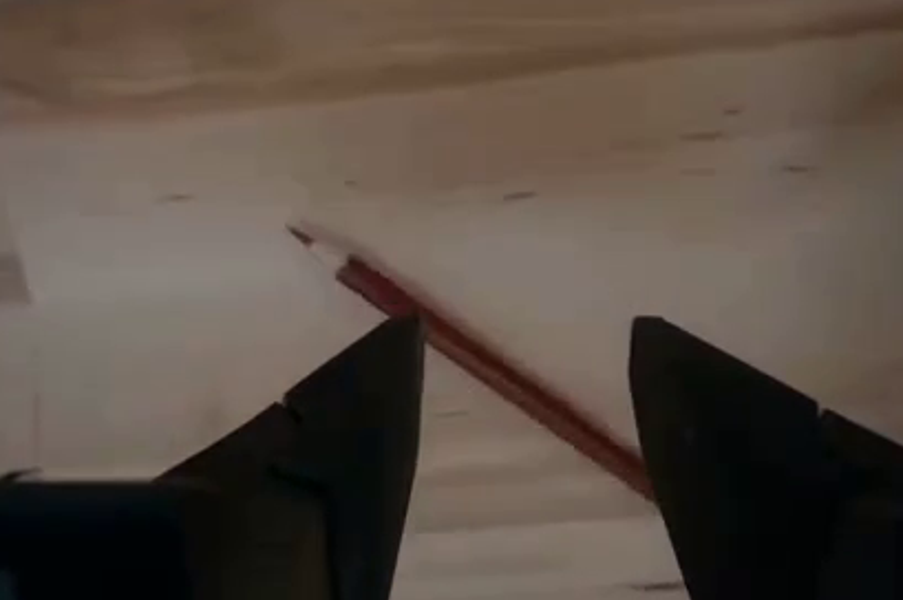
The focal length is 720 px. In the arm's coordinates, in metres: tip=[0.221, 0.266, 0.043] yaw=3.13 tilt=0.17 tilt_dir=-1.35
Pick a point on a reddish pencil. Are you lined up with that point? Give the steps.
Reddish pencil: pixel (480, 360)
Spot straight below the gripper: (527, 270)
Gap right in the image: about -0.011 m
Gap up in the image: about -0.022 m
Image right, in the arm's axes = (cos(yaw), sin(yaw)) = (cos(3.13), sin(3.13)) = (-1.000, 0.012)
Image up, in the arm's axes = (-sin(yaw), cos(yaw)) = (-0.012, -1.000)
Move = gap right * image right + gap up * image up = -0.011 * (-1.000, 0.012) + (-0.022) * (-0.012, -1.000) = (0.011, 0.022) m
Goal = tip + move = (0.221, 0.266) + (0.011, 0.022) = (0.232, 0.288) m
Length of the move = sqrt(0.011^2 + 0.022^2) = 0.025 m
Lined up (within 0.02 m)? 0.025 >= 0.02, so no
